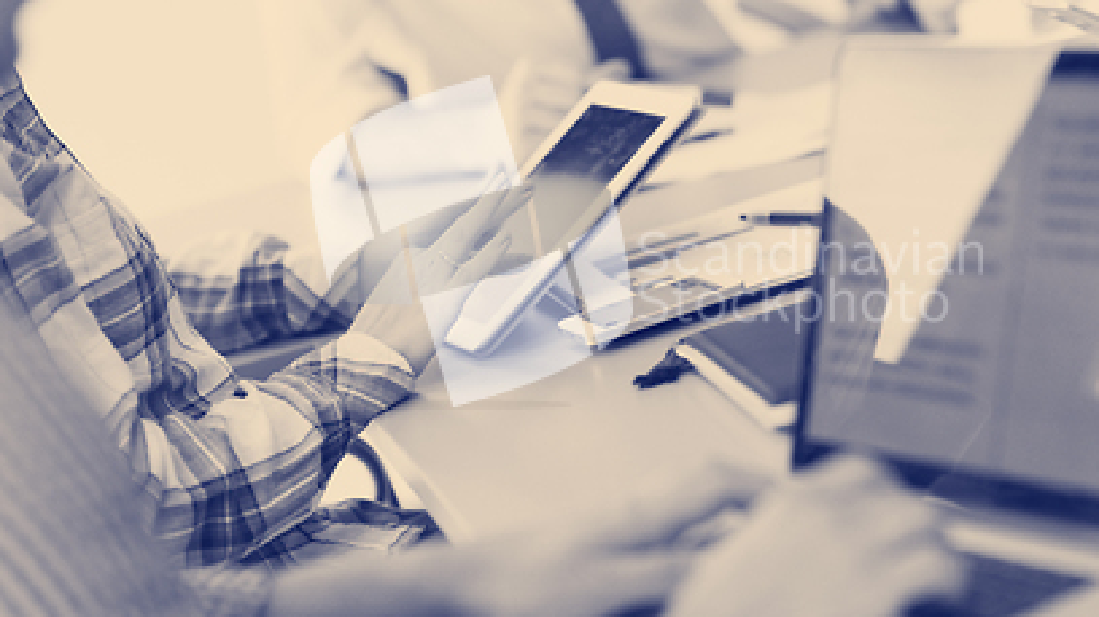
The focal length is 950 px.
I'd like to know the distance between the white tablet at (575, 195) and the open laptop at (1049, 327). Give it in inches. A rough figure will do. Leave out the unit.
13
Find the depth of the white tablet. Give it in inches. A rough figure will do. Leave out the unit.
25
